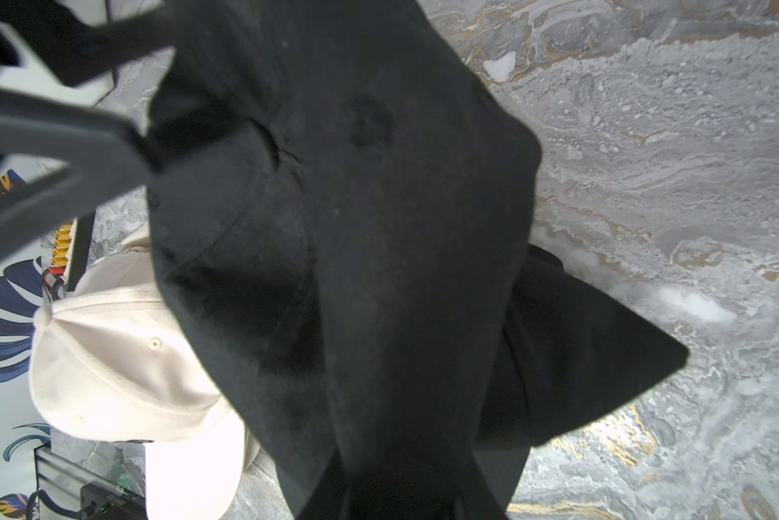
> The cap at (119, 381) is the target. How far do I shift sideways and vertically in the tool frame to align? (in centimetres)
Shift 21.2 cm left and 8.8 cm down.
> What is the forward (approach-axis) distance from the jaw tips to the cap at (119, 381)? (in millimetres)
90 mm.
